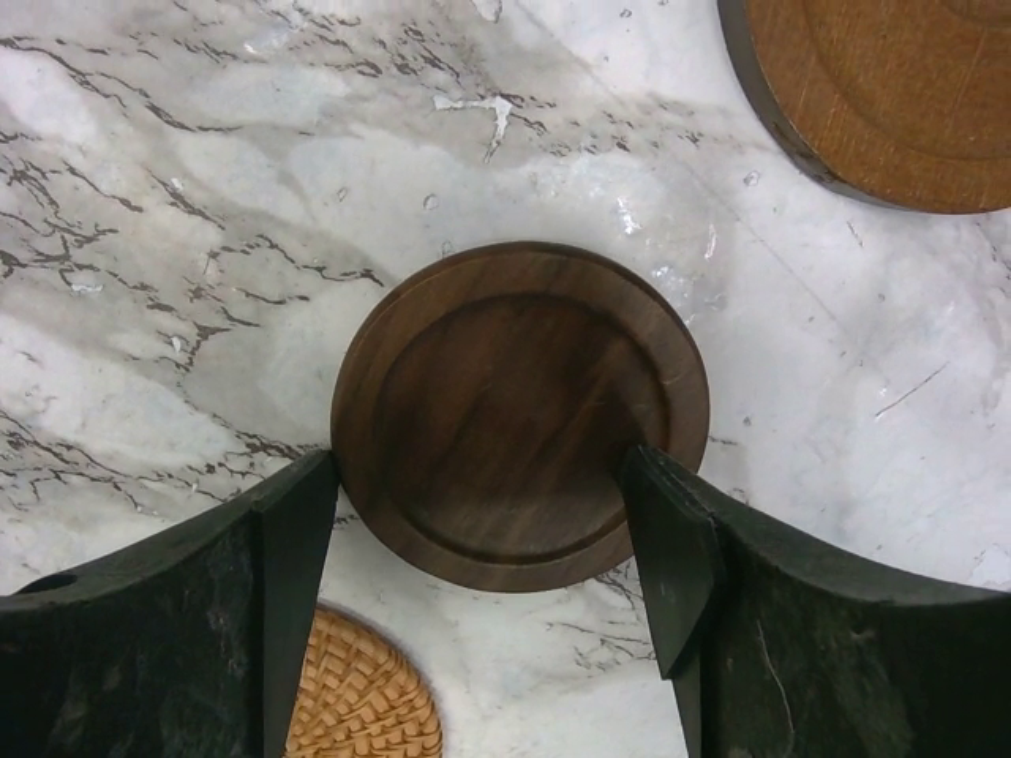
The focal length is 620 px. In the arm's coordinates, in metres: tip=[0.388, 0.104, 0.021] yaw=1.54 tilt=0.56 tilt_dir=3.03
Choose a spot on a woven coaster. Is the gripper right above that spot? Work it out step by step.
Woven coaster: at (364, 706)
Spot straight below the gripper: (480, 458)
Gap right in the image: about -0.034 m
Gap up in the image: about -0.077 m
Image right, in the arm's axes = (cos(yaw), sin(yaw)) = (cos(1.54), sin(1.54)) = (0.031, 1.000)
Image up, in the arm's axes = (-sin(yaw), cos(yaw)) = (-1.000, 0.031)
Move = gap right * image right + gap up * image up = -0.034 * (0.031, 1.000) + (-0.077) * (-1.000, 0.031) = (0.076, -0.036) m
New position = tip + move = (0.388, 0.104) + (0.076, -0.036) = (0.464, 0.068) m
Distance to move = sqrt(0.076^2 + (-0.036)^2) = 0.084 m
Lined up (within 0.02 m)? 0.084 >= 0.02, so no
